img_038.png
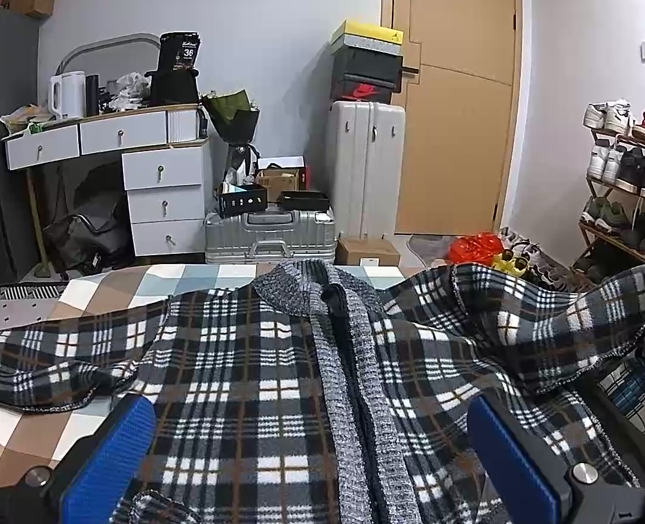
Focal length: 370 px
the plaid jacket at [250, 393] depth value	0.35 m
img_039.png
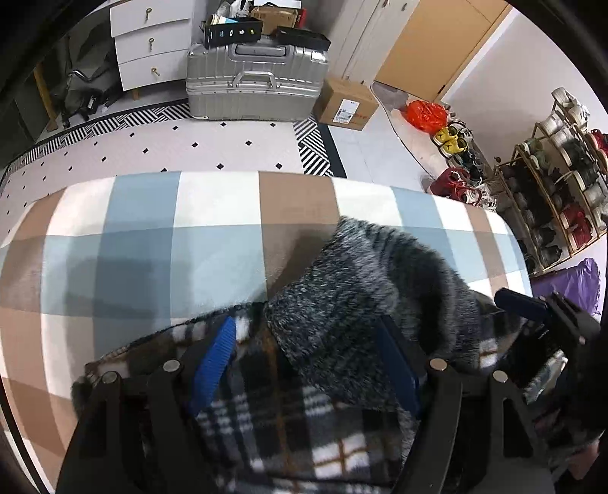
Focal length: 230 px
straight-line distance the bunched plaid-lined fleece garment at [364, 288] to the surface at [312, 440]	0.10 m
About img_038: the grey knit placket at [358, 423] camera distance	0.31 m
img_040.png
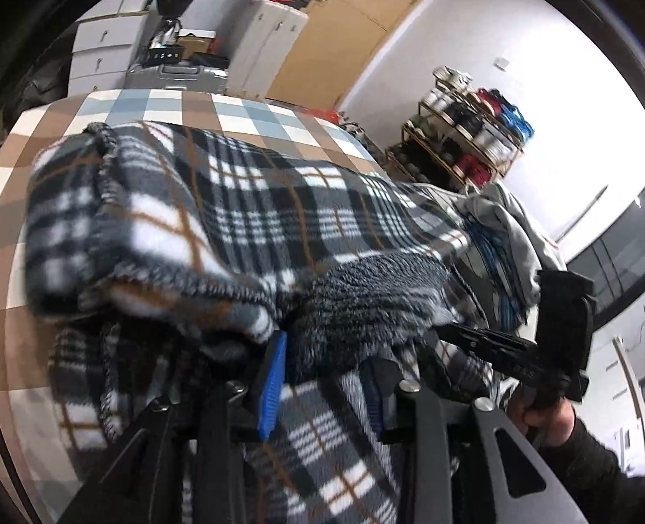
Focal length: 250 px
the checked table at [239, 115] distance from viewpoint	0.41 m
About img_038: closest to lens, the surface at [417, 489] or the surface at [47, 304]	the surface at [417, 489]
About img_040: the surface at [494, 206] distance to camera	0.37 m
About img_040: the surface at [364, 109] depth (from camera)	1.89 m
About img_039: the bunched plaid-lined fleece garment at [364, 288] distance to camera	0.13 m
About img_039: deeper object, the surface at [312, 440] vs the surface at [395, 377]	the surface at [312, 440]
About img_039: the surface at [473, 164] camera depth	0.99 m
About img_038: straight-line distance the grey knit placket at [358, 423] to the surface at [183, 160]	1.27 m
